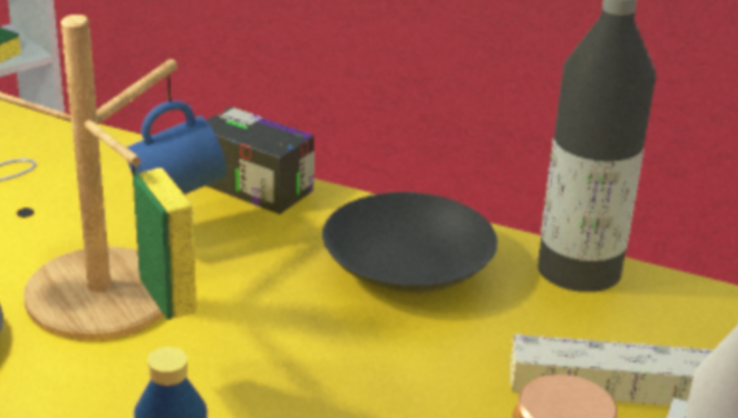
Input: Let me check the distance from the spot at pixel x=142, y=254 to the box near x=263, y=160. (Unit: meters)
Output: Approx. 0.3 m.
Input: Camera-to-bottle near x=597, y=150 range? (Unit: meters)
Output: Approx. 1.3 m.
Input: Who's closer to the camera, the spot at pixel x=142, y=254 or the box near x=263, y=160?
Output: The spot at pixel x=142, y=254.
